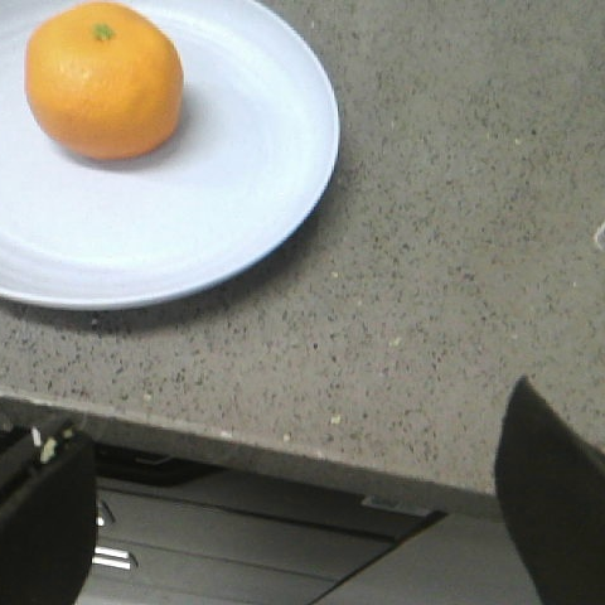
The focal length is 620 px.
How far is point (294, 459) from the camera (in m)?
0.256
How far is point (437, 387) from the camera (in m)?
0.275
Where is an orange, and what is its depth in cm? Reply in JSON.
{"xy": [103, 82], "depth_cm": 27.3}
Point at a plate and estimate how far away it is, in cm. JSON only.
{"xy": [209, 189], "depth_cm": 31.6}
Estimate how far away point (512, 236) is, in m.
0.325
